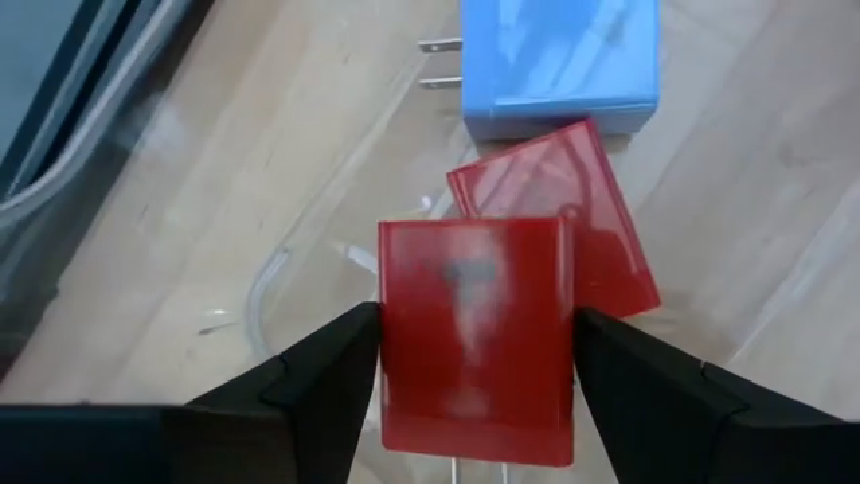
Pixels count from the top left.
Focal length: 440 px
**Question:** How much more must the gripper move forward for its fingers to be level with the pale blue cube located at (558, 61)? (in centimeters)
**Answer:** It's 3.9 cm.

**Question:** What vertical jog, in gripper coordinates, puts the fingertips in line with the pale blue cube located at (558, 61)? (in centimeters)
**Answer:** You'd move 6.3 cm up.

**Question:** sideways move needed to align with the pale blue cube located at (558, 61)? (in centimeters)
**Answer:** Maybe 2.5 cm right.

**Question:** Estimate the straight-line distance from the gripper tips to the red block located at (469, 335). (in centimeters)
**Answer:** It measures 1.1 cm.

